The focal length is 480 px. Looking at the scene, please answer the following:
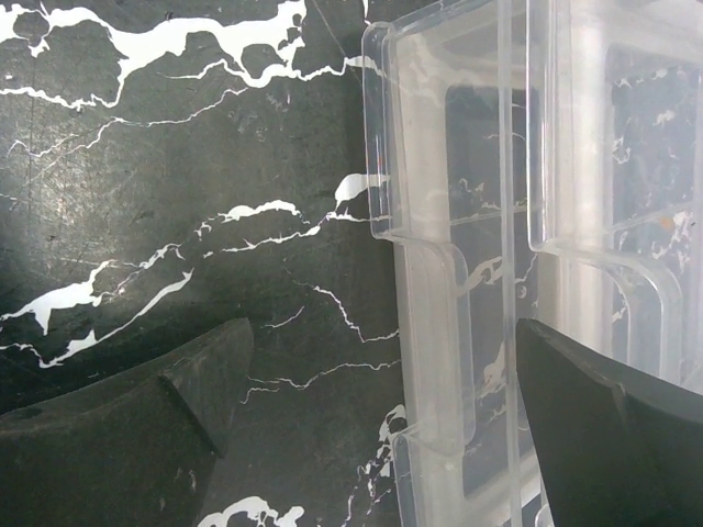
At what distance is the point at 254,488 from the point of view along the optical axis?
165mm

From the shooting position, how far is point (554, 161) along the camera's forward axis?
13.0 cm

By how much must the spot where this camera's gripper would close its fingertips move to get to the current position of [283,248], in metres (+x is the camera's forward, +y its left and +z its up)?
(0.014, 0.032, 0.026)

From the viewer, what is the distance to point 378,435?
0.196m

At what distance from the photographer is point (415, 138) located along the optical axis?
0.189 meters

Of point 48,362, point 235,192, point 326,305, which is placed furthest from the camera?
point 326,305

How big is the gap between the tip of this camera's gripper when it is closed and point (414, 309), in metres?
0.055

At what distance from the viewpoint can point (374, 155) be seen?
181 millimetres

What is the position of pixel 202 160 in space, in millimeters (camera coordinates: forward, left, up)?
(145, 44, 30)

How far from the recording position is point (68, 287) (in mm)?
128

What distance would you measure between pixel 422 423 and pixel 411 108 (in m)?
0.134

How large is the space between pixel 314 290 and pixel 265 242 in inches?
1.02

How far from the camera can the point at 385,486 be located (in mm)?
201

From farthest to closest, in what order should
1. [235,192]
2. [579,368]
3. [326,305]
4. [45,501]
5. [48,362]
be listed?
[326,305]
[235,192]
[48,362]
[579,368]
[45,501]

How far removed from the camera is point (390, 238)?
0.614ft

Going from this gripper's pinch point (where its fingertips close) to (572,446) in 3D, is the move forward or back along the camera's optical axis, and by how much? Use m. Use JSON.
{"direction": "back", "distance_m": 0.051}

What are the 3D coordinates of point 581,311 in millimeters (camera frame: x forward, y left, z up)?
(139, -70, -15)

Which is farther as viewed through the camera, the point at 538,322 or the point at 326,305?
the point at 326,305

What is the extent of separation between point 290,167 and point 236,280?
4.2 centimetres

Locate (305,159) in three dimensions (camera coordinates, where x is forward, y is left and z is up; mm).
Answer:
(165, 15, 35)

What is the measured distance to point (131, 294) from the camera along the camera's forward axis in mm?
136

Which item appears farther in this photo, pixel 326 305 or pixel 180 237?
pixel 326 305

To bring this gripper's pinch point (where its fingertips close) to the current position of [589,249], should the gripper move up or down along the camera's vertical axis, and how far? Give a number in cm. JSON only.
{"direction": "up", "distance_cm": 2.5}

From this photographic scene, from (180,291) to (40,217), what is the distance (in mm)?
39

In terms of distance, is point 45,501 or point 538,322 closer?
point 45,501

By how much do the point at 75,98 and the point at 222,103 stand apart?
0.125 ft

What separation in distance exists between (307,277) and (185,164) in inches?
2.14
